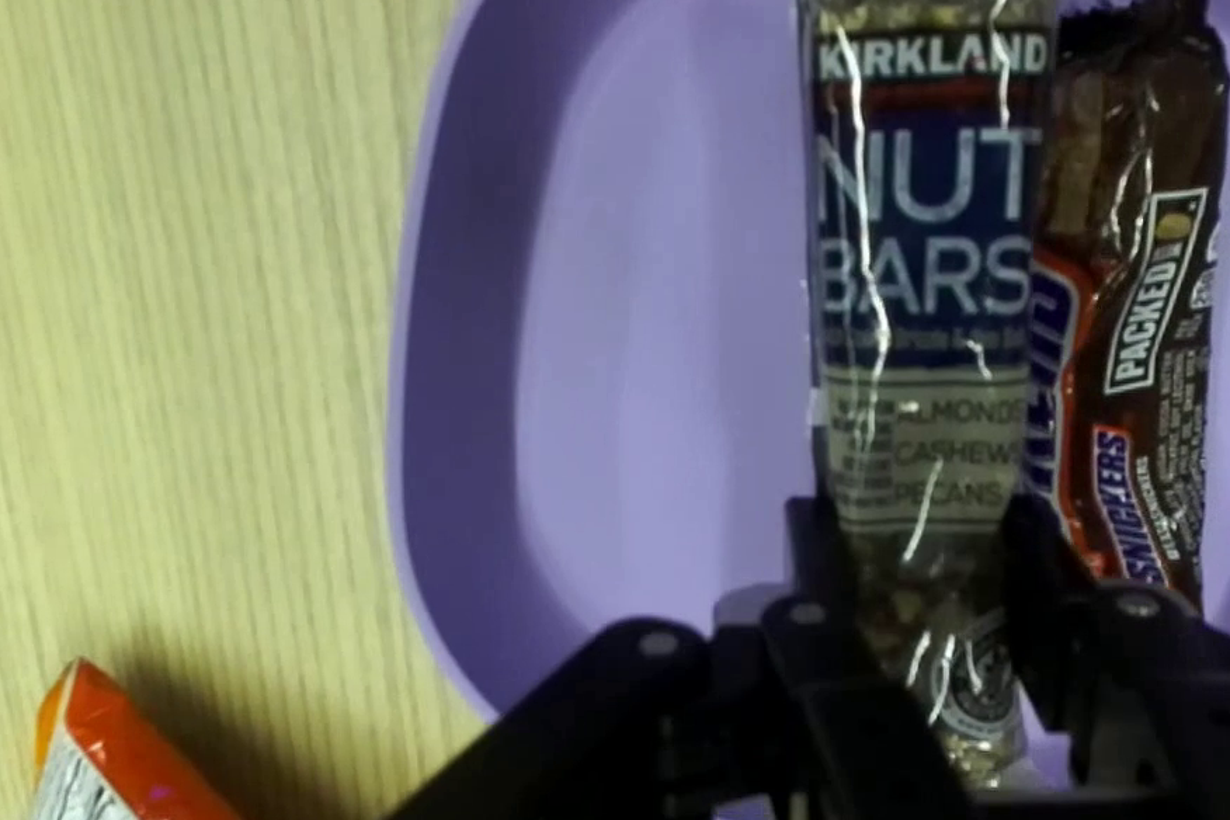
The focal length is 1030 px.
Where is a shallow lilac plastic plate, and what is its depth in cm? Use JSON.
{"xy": [597, 386], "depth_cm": 21.9}
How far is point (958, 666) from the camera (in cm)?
16.3
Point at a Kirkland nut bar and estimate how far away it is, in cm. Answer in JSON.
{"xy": [927, 32], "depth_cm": 13.2}
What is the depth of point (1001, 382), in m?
0.148
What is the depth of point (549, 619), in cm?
23.0
